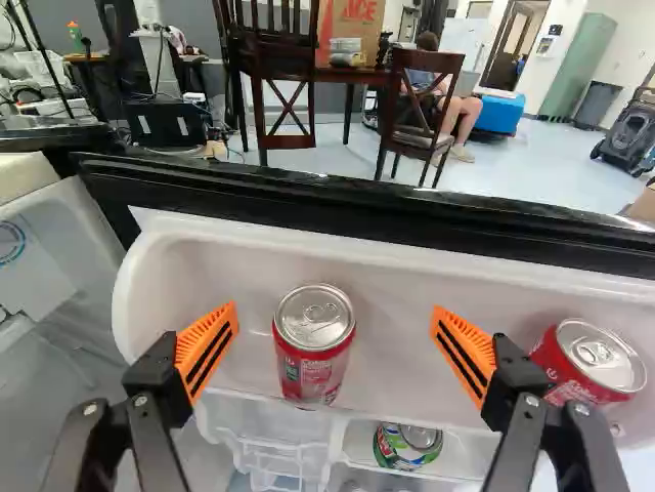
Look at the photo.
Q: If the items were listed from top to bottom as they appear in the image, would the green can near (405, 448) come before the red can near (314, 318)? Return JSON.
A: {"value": "no"}
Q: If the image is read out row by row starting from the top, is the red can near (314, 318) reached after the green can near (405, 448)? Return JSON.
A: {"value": "no"}
